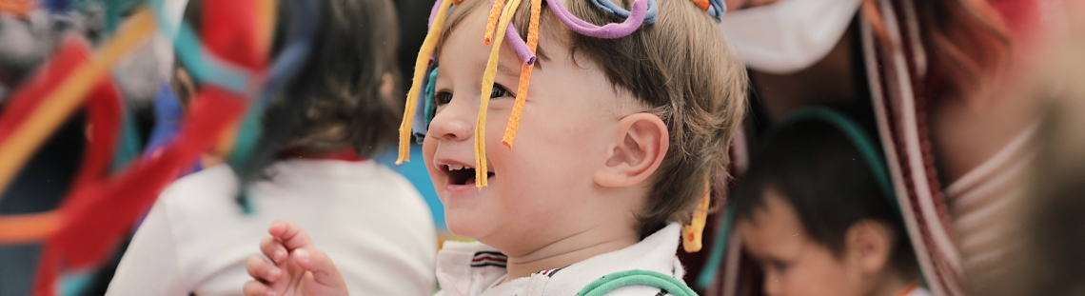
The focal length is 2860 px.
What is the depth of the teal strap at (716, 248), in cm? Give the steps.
Opposite edges: (734, 207), (702, 289)
Real size: about 5.5 cm
Size in the image = sqrt((734 - 702)^2 + (289 - 207)^2) = 88 px
Depth = focal length * real size / size in the image = 2860 * 5.5 / 88 = 178.8 cm
